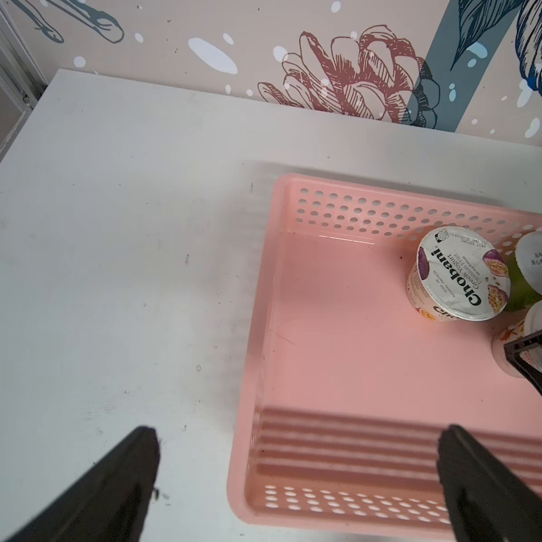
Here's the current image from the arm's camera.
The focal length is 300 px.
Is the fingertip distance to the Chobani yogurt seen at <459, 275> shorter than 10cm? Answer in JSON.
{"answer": false}

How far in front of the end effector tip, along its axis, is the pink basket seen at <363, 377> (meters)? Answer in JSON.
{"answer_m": 0.159}

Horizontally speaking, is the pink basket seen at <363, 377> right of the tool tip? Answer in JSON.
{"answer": true}

